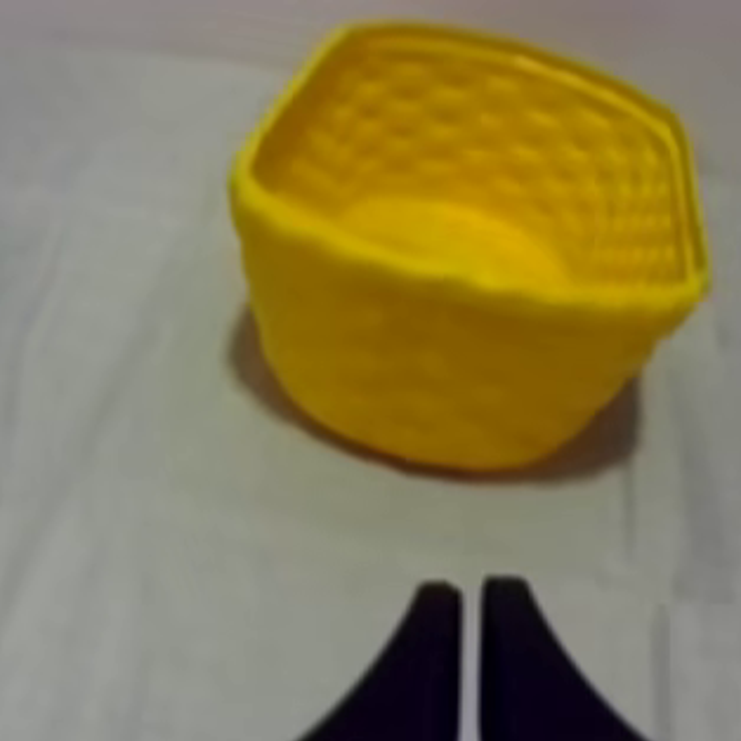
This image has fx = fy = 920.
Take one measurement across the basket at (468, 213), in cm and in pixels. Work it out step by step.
Real span ≈ 16.4 cm
Opposite edges: (237, 167), (670, 330)
Span in the image = √((670 - 237)² + (330 - 167)²) = 463 px
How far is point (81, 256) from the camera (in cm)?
41.1
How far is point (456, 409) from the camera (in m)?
0.34
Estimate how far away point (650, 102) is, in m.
0.44
